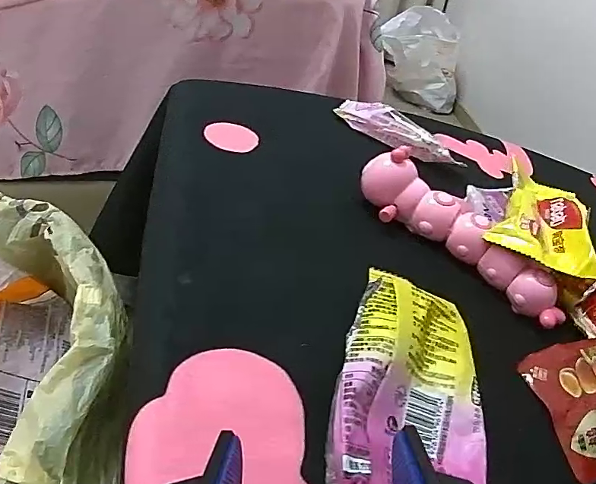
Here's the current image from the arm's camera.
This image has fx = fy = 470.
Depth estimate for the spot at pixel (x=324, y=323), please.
202 mm
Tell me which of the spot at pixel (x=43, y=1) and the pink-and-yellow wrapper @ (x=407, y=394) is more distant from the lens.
the spot at pixel (x=43, y=1)
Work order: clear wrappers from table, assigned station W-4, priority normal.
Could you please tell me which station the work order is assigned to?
Station W-4
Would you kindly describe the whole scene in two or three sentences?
A table covered in black cloth with pink patches holds colourful food wrappers and a pink toy-like object made of rounded segments. An open, pale yellow-green bag stands on the left, and the tips of two dark gripper fingers show at the bottom edge. In the background there is a pink floral fabric and a white plastic bag near a pale wall.
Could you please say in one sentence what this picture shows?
It shows a black surface with pink shapes on it, holding several snack wrappers and a pink segmented object, with an open bag to the left.
